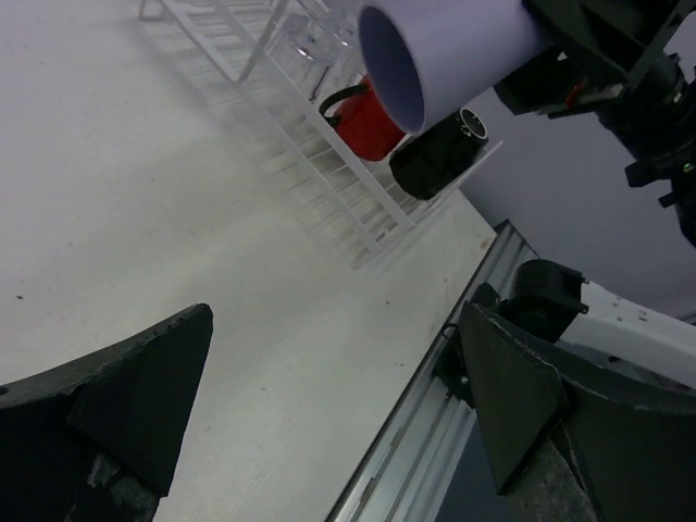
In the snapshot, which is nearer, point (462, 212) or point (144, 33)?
point (144, 33)

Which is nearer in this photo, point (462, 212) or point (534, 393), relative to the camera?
point (534, 393)

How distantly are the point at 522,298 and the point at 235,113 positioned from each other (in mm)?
398

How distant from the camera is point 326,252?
1.633 ft

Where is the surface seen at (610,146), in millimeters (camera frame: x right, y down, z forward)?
(390, -180, 640)

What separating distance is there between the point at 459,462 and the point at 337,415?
0.162 m

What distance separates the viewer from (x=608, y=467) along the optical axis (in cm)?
6.9

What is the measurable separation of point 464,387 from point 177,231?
0.363m

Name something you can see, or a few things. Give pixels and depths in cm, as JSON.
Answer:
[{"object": "red mug", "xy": [364, 122], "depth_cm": 50.7}, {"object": "black mug", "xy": [435, 162], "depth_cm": 52.7}]

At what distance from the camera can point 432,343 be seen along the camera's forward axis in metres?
0.534

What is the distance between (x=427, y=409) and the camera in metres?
0.476

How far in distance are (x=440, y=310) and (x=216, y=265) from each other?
0.998 feet

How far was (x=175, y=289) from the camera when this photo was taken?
37.2 cm

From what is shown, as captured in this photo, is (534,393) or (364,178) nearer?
(534,393)

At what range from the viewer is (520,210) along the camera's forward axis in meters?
0.758

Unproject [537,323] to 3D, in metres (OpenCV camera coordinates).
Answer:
(0.196, 0.063, 0.453)

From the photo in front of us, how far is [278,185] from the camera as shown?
1.643 feet

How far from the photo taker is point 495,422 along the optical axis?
115mm
